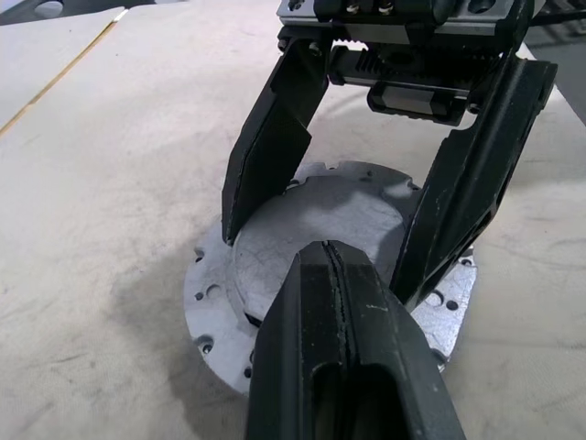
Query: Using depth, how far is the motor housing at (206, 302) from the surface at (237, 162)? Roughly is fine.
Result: Estimated: 5 centimeters.
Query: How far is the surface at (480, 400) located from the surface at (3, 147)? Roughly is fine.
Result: Straight line: 34 centimeters.
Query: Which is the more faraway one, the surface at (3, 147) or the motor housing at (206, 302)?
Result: Probably the surface at (3, 147).
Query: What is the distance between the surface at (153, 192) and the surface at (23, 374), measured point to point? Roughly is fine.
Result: They're about 10 centimeters apart.
